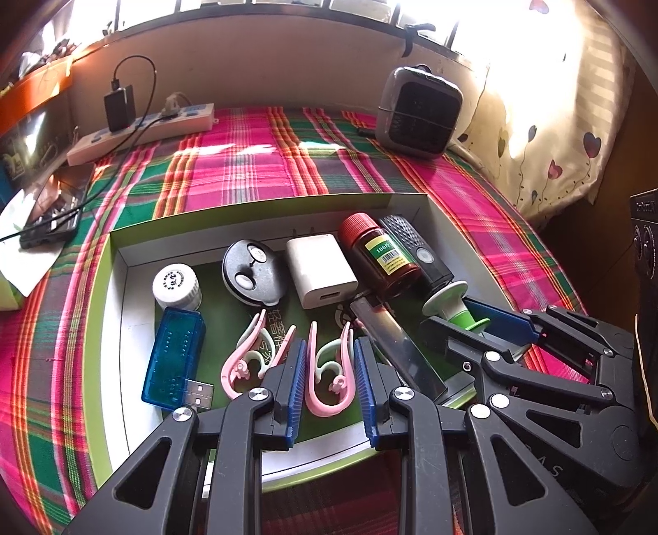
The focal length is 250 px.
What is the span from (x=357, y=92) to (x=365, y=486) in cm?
57.0

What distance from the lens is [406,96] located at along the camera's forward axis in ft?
0.847

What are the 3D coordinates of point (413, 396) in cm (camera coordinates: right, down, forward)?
(2.9, 3.9, 7.5)

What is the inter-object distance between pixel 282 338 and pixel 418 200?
0.151m

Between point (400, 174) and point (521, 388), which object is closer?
point (521, 388)

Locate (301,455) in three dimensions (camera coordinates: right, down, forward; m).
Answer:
(-0.013, 0.082, 0.097)

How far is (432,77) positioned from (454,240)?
10.05 inches

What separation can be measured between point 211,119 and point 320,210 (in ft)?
0.894

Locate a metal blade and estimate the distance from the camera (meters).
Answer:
(395, 350), 0.129 meters

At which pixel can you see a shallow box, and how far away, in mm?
(123, 264), 130 mm

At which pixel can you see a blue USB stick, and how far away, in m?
(173, 358), 0.100 m

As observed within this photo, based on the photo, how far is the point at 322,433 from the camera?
10.6 centimetres

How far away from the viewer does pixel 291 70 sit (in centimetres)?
34.7

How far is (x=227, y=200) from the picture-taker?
19.4 cm

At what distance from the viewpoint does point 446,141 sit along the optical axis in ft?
1.001

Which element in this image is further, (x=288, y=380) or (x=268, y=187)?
(x=268, y=187)

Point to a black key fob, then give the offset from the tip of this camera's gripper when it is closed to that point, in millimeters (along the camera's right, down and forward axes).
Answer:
(251, 272), offset (-41, -39, 1)

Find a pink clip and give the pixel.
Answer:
(329, 379)

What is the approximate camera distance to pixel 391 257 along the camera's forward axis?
141 millimetres

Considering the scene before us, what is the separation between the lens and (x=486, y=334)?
140 mm

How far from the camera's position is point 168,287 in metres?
0.116

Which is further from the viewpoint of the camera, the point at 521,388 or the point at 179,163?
the point at 179,163

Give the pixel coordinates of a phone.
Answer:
[49,210]
